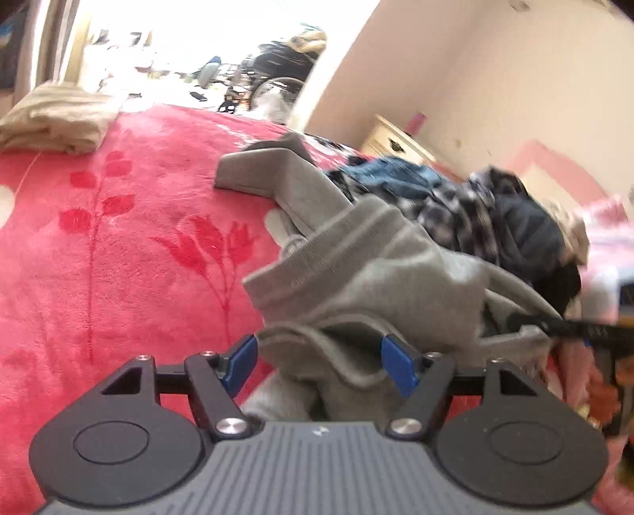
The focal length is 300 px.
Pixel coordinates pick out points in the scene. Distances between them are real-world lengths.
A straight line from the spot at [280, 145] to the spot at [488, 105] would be 172.4 centimeters long.
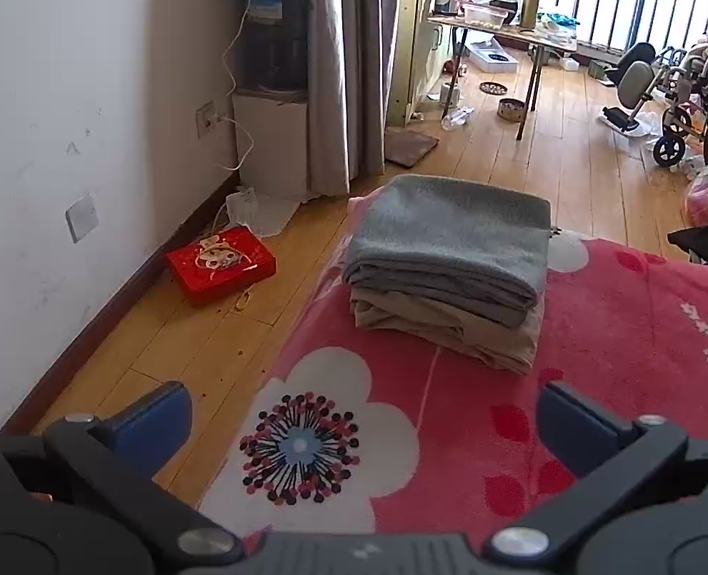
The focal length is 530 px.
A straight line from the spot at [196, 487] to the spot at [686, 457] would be 102.1 centimeters long.
